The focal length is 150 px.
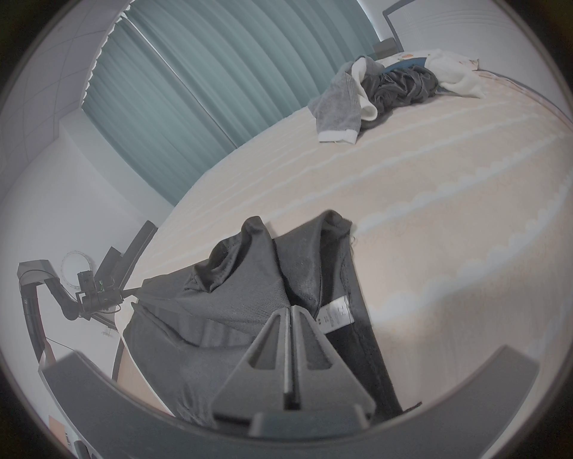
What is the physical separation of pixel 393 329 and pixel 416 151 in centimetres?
20.7

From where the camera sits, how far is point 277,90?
3.596 ft

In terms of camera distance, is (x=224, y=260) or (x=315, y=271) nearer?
(x=315, y=271)

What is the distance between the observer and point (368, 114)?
225 millimetres

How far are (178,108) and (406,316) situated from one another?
212.1cm

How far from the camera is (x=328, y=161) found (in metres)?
0.240

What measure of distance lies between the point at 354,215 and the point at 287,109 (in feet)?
5.052

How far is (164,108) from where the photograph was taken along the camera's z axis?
3.721 feet

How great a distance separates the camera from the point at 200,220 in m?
0.424

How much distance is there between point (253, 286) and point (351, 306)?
0.298 feet

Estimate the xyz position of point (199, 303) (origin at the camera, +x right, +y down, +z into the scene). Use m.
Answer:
(-0.105, 0.090, 0.162)

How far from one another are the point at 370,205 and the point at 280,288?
11.8cm

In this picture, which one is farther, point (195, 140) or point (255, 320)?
point (195, 140)

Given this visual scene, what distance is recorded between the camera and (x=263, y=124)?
52.97 inches

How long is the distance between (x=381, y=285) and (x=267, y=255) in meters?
0.108

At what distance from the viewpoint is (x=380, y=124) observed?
0.237 meters

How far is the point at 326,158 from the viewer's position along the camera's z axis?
0.251 metres

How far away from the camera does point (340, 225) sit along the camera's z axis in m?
0.136

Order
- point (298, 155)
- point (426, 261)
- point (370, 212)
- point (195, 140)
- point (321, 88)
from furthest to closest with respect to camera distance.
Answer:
point (195, 140), point (321, 88), point (298, 155), point (370, 212), point (426, 261)

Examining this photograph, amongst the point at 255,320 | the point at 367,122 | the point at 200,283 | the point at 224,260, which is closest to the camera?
the point at 255,320

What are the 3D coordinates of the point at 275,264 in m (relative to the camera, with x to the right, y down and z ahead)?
(-0.011, 0.033, 0.144)

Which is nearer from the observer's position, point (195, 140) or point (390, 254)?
point (390, 254)

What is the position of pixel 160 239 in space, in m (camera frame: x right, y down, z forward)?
(-0.678, 0.052, 0.691)
